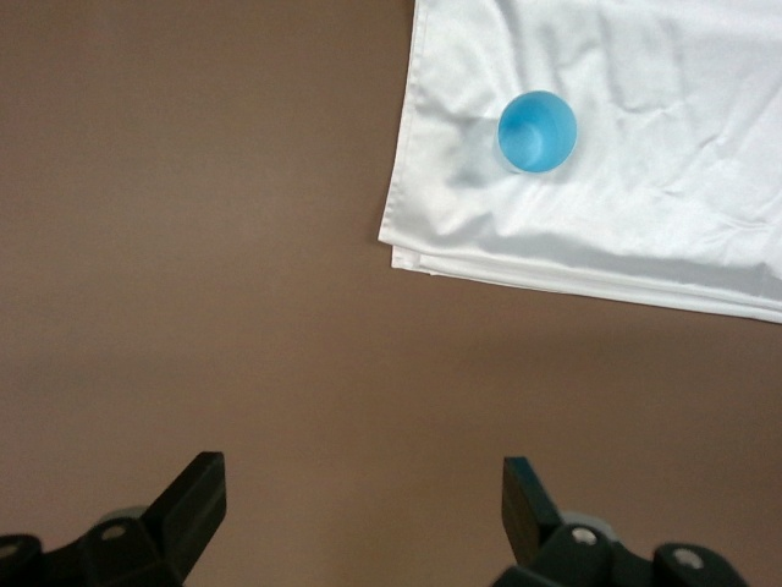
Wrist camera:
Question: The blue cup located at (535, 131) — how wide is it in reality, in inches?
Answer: 3.3 in

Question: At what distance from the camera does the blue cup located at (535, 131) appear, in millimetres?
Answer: 498 mm

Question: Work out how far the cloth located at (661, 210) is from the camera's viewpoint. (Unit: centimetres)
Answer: 52.9 cm

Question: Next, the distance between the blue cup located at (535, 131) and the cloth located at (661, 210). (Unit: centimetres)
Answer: 17.3 cm

